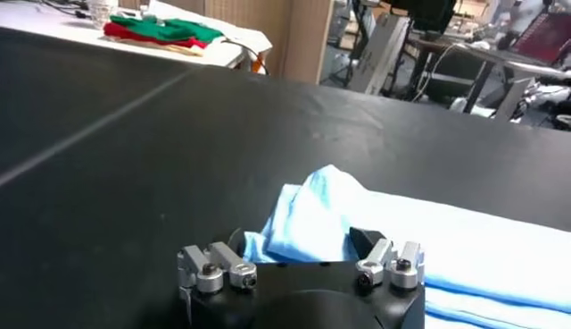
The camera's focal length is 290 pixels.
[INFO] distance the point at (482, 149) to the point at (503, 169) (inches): 1.9
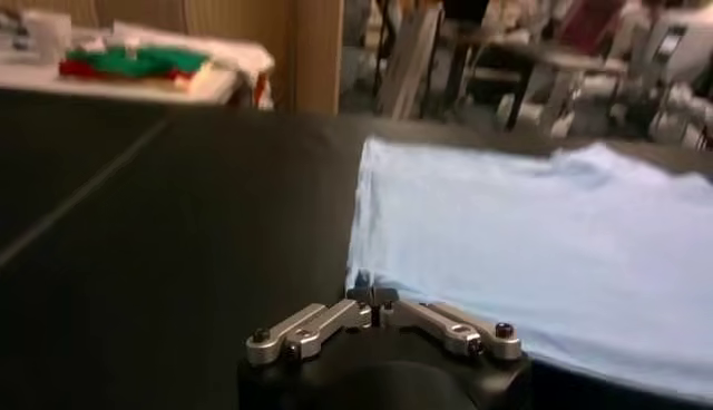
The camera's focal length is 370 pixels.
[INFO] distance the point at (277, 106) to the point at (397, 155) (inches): 64.7
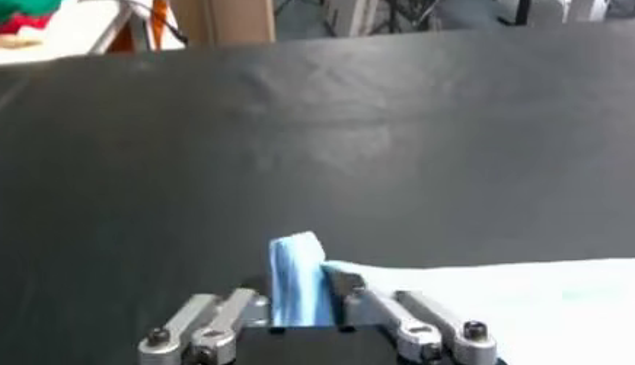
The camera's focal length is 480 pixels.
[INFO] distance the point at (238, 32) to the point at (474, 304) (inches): 55.9
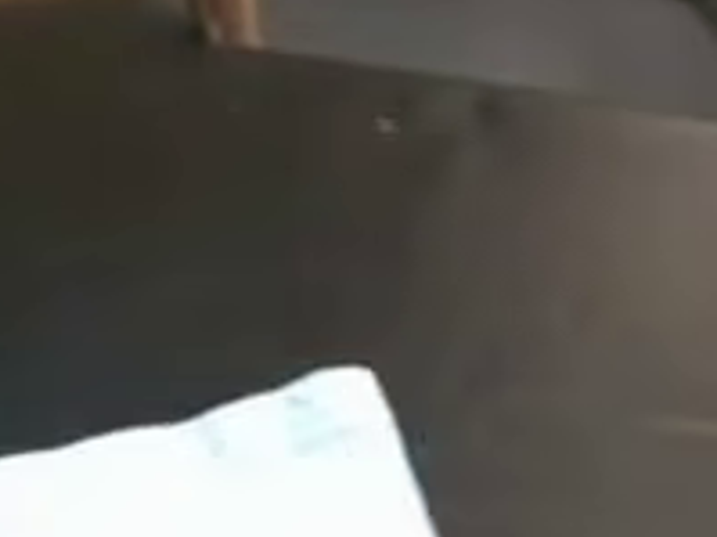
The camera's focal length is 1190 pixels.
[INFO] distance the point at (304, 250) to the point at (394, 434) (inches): 3.0
